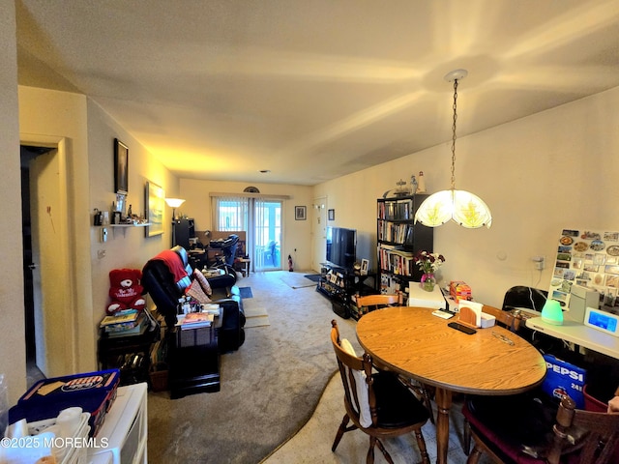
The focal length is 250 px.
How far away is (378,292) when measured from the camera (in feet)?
12.1

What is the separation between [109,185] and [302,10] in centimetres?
220

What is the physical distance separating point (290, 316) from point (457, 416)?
2.28 meters

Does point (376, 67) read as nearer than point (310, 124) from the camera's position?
Yes

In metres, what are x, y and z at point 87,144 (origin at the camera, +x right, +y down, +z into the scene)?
(-1.72, -0.68, 1.92)

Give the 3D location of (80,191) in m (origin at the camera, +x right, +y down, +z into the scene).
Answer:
(-1.77, -0.31, 1.92)

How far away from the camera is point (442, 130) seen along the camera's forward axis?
8.32 feet

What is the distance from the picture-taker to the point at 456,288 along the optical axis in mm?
2338

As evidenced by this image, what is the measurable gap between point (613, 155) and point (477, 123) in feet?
3.14

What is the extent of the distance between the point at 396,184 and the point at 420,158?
55cm

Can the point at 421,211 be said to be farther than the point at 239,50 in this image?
Yes

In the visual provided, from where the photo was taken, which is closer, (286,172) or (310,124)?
(310,124)

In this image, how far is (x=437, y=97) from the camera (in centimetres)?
189

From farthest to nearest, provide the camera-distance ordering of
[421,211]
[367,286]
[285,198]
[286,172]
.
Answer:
1. [285,198]
2. [286,172]
3. [367,286]
4. [421,211]

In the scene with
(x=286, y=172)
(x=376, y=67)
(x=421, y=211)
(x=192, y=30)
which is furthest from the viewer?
(x=286, y=172)

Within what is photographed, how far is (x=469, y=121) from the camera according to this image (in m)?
2.31

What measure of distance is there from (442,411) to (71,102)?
3.22 m

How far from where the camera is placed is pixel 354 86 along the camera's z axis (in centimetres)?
175

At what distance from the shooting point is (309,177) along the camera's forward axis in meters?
5.52

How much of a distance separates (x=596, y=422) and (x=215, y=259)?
5523mm

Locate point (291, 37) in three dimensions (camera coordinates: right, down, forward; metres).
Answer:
(-0.09, -1.01, 1.29)

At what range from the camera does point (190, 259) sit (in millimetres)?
4859

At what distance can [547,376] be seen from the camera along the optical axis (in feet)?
5.34
